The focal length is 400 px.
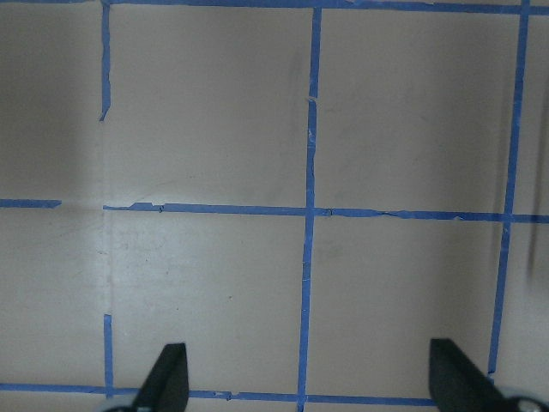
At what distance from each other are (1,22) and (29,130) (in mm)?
126

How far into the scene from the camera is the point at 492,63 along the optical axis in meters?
0.452

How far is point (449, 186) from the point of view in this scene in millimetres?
467

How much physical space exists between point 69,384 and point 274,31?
1.628 ft

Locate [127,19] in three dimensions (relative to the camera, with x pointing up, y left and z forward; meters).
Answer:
(0.214, 0.168, 0.452)

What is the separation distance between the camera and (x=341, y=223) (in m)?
0.473

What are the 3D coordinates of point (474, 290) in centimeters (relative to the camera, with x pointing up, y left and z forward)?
(-10.1, -24.1, 48.0)

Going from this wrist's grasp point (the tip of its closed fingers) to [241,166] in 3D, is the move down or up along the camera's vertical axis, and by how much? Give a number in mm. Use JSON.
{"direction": "up", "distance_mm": 105}

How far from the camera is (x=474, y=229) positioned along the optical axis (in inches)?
18.59

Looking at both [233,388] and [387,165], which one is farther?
[233,388]

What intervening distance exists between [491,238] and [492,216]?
26 mm

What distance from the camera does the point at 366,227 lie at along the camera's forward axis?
0.473 meters

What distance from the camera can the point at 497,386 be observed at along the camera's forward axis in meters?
0.492

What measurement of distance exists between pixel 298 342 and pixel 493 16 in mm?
441

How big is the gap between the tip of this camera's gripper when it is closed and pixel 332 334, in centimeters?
34.5

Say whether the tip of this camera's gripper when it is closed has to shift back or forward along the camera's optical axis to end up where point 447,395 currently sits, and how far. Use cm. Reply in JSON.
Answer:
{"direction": "back", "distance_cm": 3.0}

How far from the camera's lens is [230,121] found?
46.2cm

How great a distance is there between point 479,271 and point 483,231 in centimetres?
4.9

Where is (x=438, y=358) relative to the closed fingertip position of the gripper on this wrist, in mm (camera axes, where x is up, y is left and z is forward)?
(6, -44, -24)

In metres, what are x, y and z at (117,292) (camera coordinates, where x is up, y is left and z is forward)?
(-0.103, 0.191, 0.484)

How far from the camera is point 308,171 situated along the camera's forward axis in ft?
1.532

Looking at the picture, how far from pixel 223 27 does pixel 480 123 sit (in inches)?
12.39

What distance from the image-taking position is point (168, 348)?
0.465 ft
